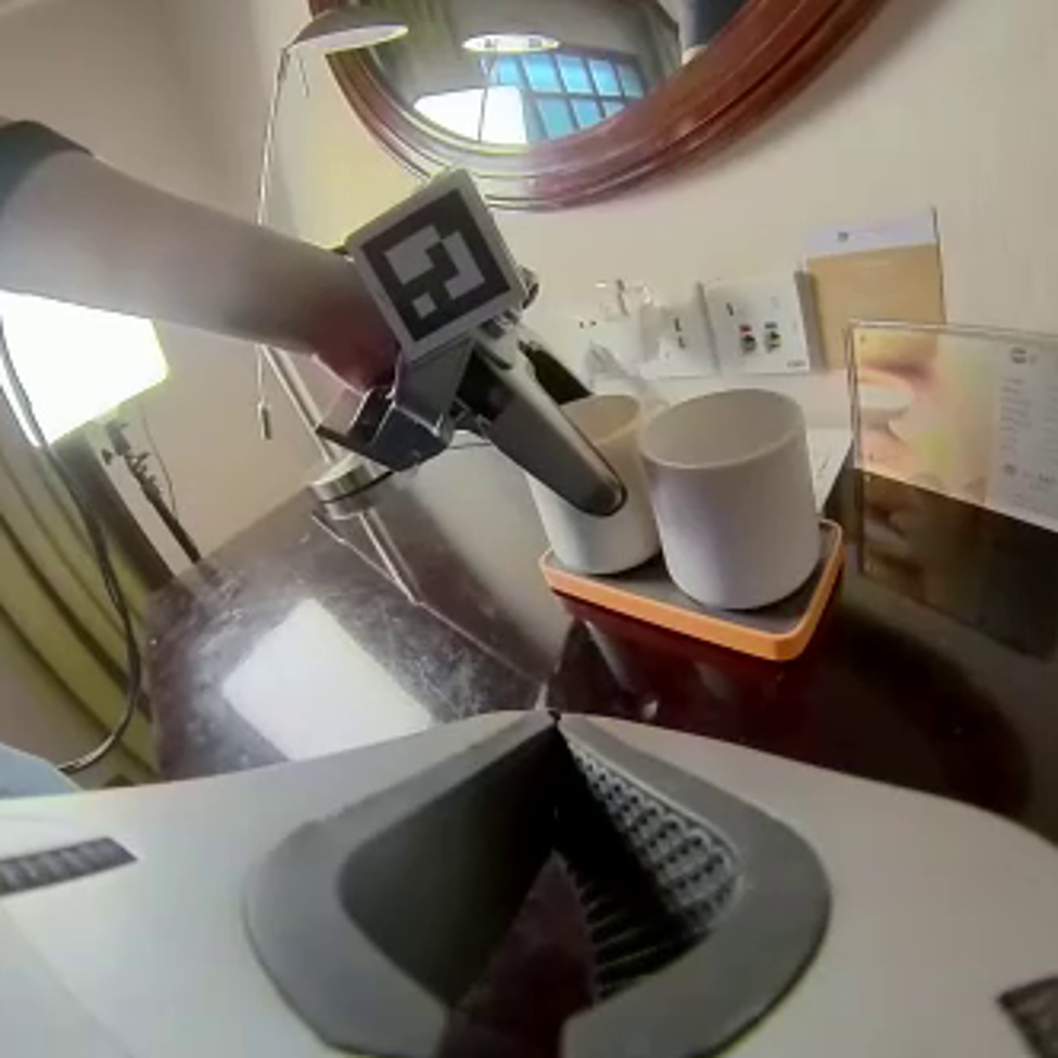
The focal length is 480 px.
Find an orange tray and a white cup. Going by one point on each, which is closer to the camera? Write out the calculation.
Orange tray: pixel (642, 594), depth ~ 27.5 cm
White cup: pixel (721, 505), depth ~ 20.3 cm
Comparison: 20.3 < 27.5
Answer: white cup
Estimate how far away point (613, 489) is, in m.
0.248
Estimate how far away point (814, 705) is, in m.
0.194
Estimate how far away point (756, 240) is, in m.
0.360
